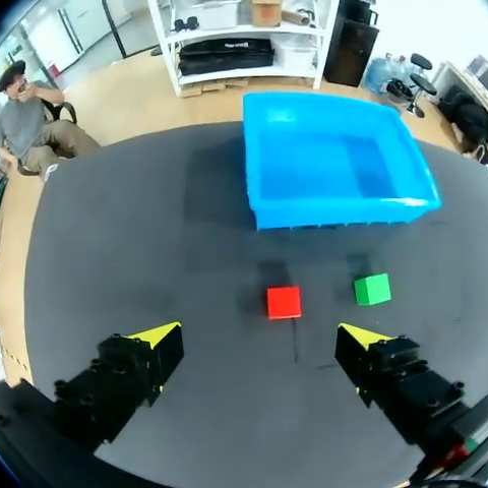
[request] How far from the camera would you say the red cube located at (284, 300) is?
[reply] 7.7 inches
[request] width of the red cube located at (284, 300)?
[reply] 1.2 inches
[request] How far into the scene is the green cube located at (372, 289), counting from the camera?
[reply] 7.8 inches
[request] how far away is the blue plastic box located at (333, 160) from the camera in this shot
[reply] 10.5 inches
